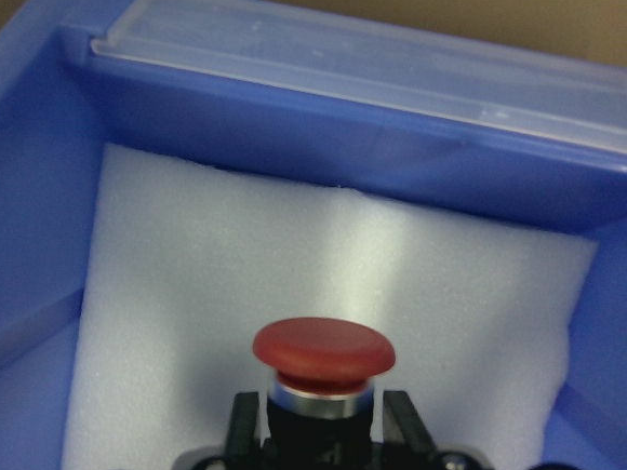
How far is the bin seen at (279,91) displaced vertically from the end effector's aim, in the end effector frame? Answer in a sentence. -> You need 9.9 centimetres up.
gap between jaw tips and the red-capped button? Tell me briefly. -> About 3.3 centimetres.
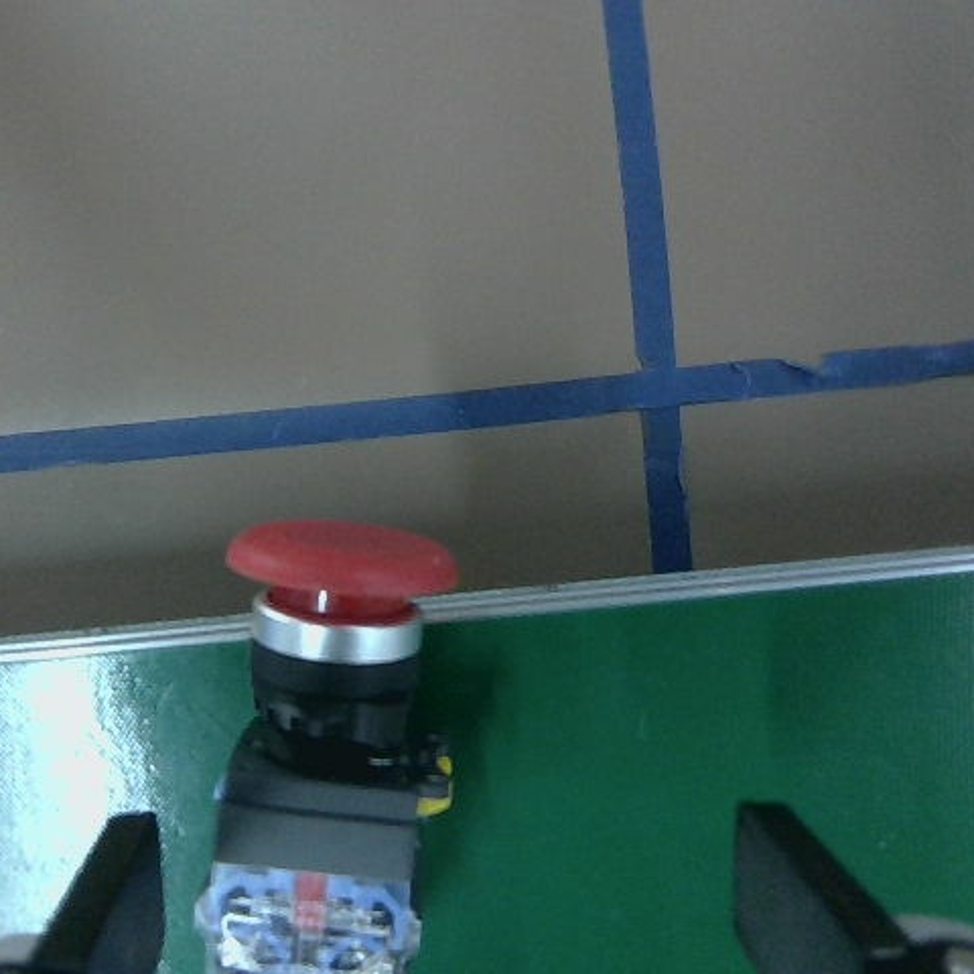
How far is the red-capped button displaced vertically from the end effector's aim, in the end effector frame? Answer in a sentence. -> You need 4.2 centimetres up.
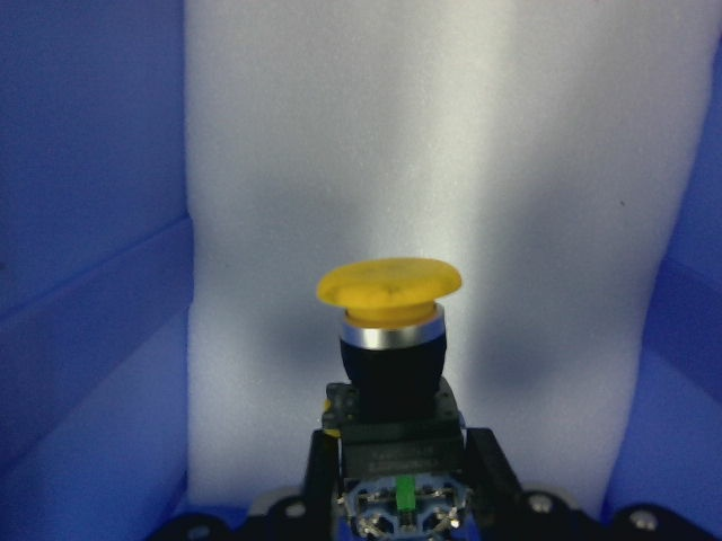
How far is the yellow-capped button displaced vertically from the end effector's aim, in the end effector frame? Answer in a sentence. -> You need 5.3 centimetres up.
